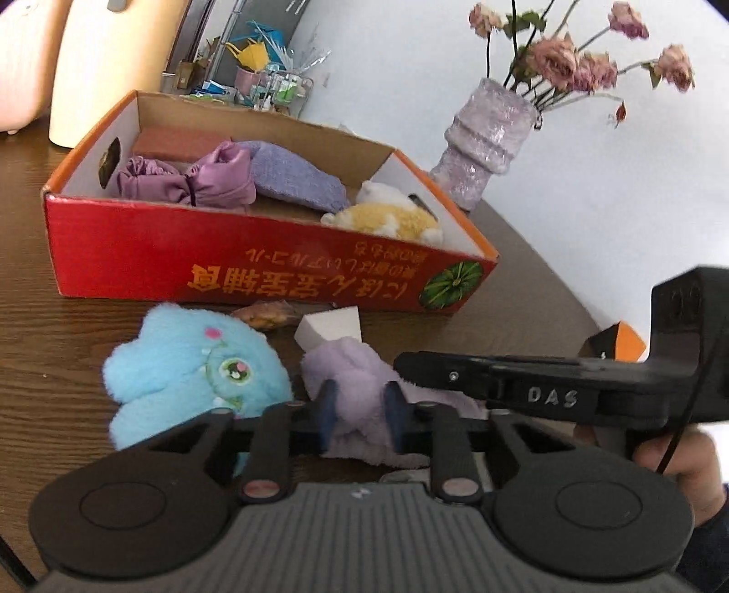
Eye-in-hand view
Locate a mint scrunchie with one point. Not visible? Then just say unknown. unknown
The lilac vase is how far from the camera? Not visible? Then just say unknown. 50.9cm
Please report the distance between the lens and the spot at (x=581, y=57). 34.1cm
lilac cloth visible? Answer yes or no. yes
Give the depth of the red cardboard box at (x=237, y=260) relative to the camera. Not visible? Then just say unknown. 18.0cm
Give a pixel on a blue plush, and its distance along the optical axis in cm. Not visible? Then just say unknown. (x=182, y=370), 12.5cm
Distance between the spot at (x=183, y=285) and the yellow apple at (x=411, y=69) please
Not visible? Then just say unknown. unknown
